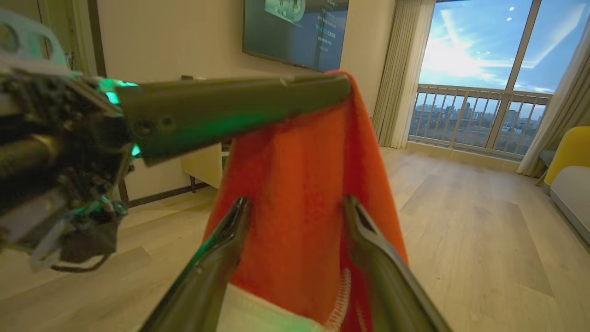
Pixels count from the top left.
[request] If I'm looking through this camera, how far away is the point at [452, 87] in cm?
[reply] Close to 342 cm.
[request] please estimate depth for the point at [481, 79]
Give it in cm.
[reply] Approximately 325 cm.
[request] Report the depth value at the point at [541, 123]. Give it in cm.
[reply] Estimated at 277 cm.
